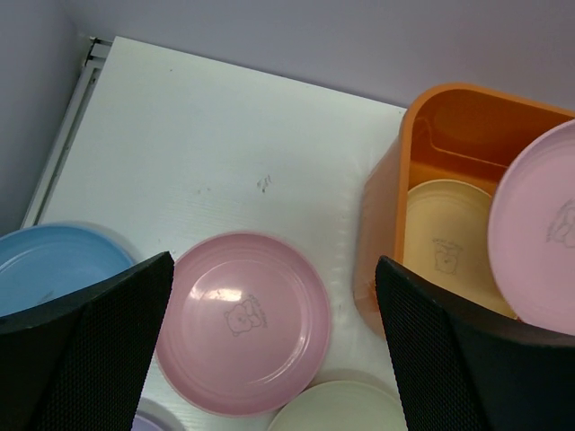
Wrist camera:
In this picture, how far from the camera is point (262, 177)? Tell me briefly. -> 466 mm or so.
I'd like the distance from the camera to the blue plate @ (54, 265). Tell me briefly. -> Close to 398 mm.
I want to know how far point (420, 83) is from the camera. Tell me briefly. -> The camera is 486 mm from point (420, 83).
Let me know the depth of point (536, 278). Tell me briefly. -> Maybe 305 mm.
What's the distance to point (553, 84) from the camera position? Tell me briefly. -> Depth: 450 mm.
